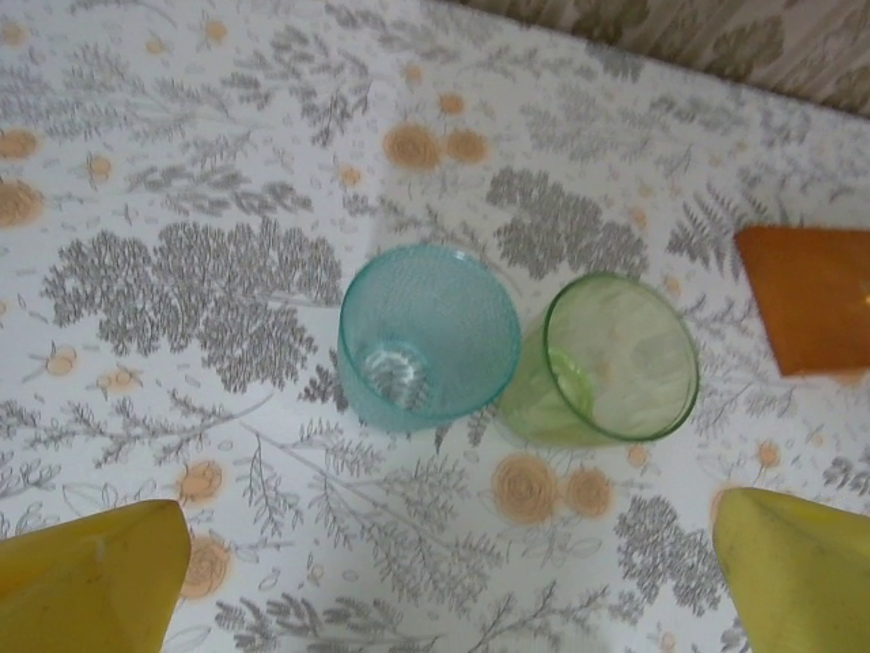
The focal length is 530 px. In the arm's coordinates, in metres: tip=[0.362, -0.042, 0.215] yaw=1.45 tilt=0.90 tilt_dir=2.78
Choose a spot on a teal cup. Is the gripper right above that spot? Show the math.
Teal cup: pixel (428, 340)
Where the gripper would land: (340, 546)
Error right in the image ≈ 0.040 m
Error up in the image ≈ 0.107 m
Image right, in the arm's axes = (cos(yaw), sin(yaw)) = (cos(1.45), sin(1.45)) = (0.121, 0.993)
Image up, in the arm's axes = (-sin(yaw), cos(yaw)) = (-0.993, 0.121)
Move = error right · image right + error up · image up = 0.040 · (0.121, 0.993) + 0.107 · (-0.993, 0.121) = (-0.101, 0.053) m
Target = tip + move = (0.362, -0.042) + (-0.101, 0.053) = (0.261, 0.011) m
Distance to move = √((-0.101)² + 0.053²) = 0.114 m
Lined up (within 0.02 m)? 0.114 ≥ 0.02, so no
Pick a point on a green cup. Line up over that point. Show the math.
Green cup: pixel (605, 361)
Where the gripper would land: (340, 546)
Error right in the image ≈ 0.142 m
Error up in the image ≈ 0.098 m
Image right, in the arm's axes = (cos(yaw), sin(yaw)) = (cos(1.45), sin(1.45)) = (0.121, 0.993)
Image up, in the arm's axes = (-sin(yaw), cos(yaw)) = (-0.993, 0.121)
Move = error right · image right + error up · image up = 0.142 · (0.121, 0.993) + 0.098 · (-0.993, 0.121) = (-0.080, 0.153) m
Target = tip + move = (0.362, -0.042) + (-0.080, 0.153) = (0.282, 0.111) m
Distance to move = √((-0.080)² + 0.153²) = 0.173 m
Lined up before moving (within 0.02 m)? 0.173 ≥ 0.02, so no
